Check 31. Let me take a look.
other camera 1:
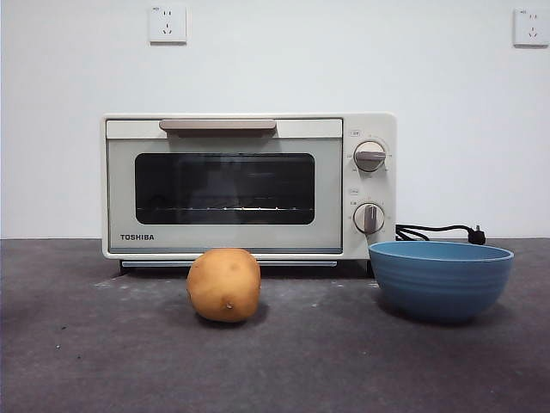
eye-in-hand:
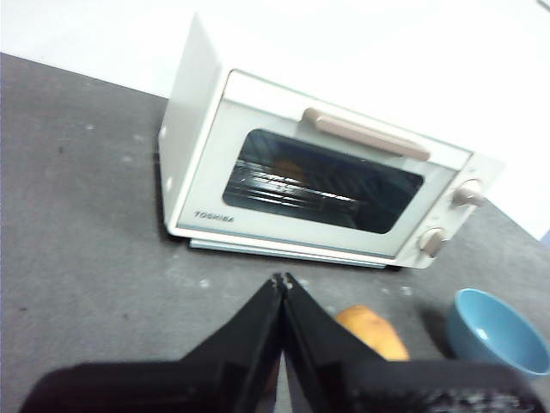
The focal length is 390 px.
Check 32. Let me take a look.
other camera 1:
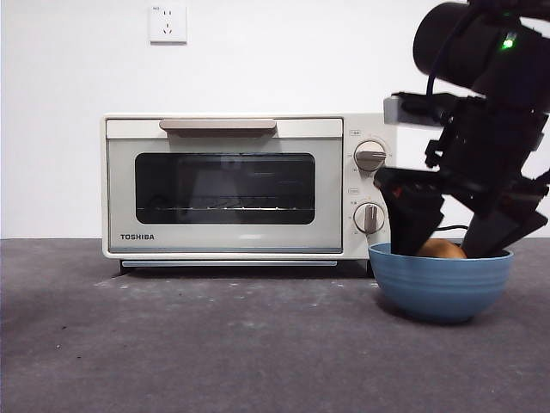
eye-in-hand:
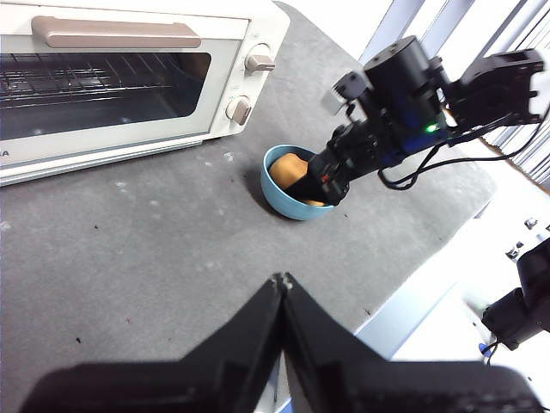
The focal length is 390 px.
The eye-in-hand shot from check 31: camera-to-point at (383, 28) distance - 30 inches
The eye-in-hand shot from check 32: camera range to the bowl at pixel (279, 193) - 19 inches
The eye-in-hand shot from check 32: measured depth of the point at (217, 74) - 18 inches
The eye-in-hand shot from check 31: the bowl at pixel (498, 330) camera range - 19 inches
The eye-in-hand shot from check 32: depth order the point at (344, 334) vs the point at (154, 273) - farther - The point at (154, 273)
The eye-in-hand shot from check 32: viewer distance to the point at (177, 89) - 17 inches
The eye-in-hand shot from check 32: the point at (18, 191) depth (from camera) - 16 inches
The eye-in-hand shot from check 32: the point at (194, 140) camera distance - 21 inches
